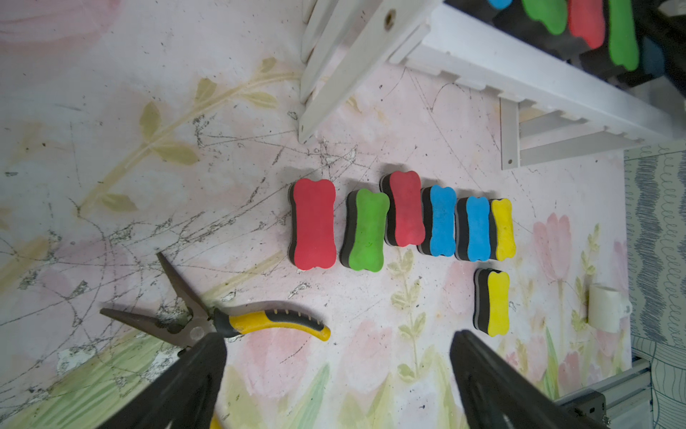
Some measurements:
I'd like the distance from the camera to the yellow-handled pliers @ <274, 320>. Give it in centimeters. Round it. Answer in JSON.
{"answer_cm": 19}
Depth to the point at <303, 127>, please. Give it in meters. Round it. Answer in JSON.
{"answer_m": 0.21}
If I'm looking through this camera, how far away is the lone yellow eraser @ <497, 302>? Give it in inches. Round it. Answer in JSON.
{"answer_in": 11}
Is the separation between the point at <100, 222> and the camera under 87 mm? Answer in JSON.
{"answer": false}
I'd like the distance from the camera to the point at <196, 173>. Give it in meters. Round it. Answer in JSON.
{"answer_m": 0.19}
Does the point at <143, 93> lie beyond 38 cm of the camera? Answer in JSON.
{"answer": false}
